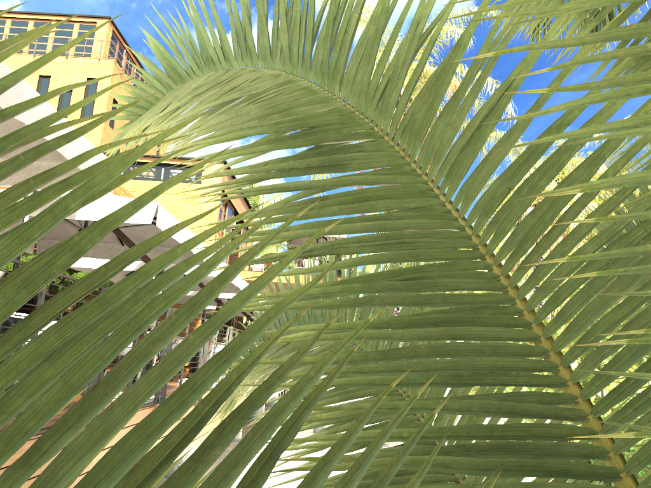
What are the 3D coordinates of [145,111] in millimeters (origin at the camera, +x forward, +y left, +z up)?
(1956, 623, 423)

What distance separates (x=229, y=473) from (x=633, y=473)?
1.29 feet

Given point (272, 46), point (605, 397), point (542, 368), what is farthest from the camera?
point (272, 46)

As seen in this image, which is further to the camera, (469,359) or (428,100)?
(428,100)

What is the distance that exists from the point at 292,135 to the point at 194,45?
2.83ft

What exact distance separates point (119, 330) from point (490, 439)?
1.20ft

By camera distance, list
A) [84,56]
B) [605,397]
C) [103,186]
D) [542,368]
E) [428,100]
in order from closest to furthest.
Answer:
[103,186]
[605,397]
[542,368]
[428,100]
[84,56]

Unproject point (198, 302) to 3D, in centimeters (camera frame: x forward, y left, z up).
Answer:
(43, 10, -5)

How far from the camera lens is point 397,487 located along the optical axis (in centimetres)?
97

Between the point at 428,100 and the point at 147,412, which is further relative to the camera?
the point at 147,412

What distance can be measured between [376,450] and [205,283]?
10718 millimetres

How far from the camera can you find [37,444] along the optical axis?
34cm

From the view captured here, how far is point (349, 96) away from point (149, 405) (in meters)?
5.23

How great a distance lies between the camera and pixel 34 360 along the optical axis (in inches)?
15.2

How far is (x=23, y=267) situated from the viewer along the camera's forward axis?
0.43 m

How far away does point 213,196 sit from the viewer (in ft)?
64.1

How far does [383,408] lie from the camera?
1.75 ft

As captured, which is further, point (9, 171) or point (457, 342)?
point (457, 342)

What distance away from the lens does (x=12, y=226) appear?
22.7 feet

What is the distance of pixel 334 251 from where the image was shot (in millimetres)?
723

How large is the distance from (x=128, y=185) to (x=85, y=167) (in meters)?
16.9

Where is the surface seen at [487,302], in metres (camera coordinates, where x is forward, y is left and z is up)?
(0.66, -0.19, -0.08)

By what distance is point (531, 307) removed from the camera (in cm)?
65
